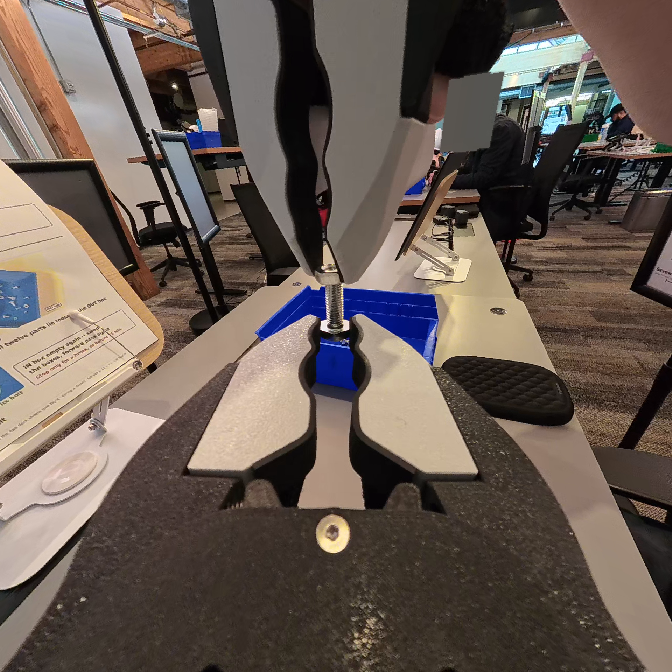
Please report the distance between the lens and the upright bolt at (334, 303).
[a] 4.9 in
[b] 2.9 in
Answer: [a]
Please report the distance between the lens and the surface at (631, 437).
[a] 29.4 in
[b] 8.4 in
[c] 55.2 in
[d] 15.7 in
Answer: [a]
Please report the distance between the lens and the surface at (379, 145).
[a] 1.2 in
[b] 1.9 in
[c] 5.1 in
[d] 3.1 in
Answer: [d]
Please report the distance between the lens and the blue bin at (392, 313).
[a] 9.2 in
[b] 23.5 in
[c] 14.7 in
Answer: [b]
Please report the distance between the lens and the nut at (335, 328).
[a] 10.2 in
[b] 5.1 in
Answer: [b]
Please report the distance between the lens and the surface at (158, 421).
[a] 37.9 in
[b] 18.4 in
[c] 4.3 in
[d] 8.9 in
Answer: [b]
